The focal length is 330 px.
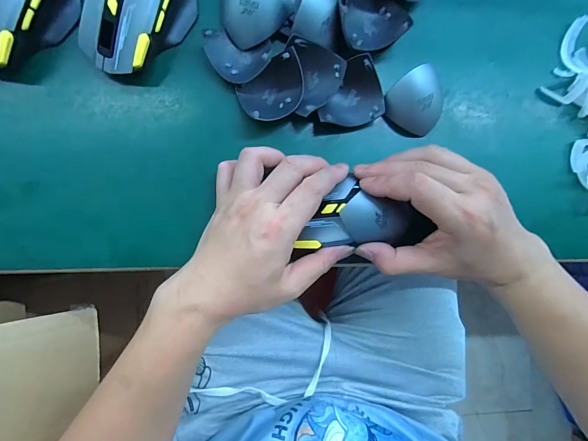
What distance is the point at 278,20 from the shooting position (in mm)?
289

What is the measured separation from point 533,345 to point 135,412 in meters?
0.333

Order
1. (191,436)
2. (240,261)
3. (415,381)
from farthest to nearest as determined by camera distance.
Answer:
1. (415,381)
2. (191,436)
3. (240,261)

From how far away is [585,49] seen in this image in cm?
32.6

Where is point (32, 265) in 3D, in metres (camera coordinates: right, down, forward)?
(-0.223, 0.038, 0.279)

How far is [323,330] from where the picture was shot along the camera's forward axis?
0.420 m

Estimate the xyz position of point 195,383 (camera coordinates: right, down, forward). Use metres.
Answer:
(-0.118, 0.194, 0.390)

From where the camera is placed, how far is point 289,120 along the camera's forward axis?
0.987 feet

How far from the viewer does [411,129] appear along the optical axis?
0.304 meters

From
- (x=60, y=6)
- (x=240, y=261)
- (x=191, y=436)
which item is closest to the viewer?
(x=240, y=261)

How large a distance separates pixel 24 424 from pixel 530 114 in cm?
55.3

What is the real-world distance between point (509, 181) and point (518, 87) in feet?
0.306

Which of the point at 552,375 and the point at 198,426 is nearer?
the point at 552,375

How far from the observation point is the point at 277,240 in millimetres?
239

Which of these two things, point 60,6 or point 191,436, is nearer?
point 60,6

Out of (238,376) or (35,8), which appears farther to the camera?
(238,376)

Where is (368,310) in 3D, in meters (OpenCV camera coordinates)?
(0.097, 0.116, 0.423)

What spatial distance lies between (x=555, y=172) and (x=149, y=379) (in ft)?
1.347

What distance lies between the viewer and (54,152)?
11.14 inches

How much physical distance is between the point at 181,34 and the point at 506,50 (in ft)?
1.024

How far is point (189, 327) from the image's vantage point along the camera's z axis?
0.237 m

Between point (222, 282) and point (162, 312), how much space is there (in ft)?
0.176

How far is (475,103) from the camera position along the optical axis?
0.319 m
